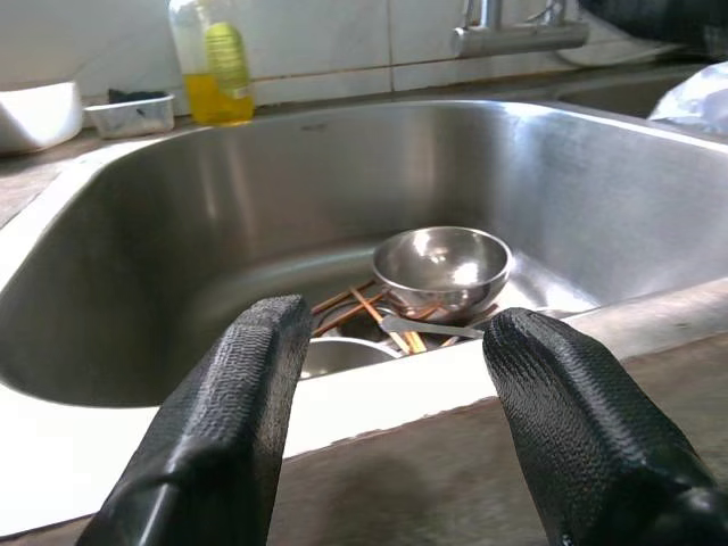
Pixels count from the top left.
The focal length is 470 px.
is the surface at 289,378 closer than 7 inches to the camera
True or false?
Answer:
True.
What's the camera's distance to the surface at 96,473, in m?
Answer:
0.110 metres.
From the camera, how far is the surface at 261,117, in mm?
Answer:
Somewhere near 533 millimetres.
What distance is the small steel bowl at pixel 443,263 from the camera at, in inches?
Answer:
About 21.0 inches.
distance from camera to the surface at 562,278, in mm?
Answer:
Depth: 488 millimetres.
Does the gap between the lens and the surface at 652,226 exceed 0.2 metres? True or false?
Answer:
True.
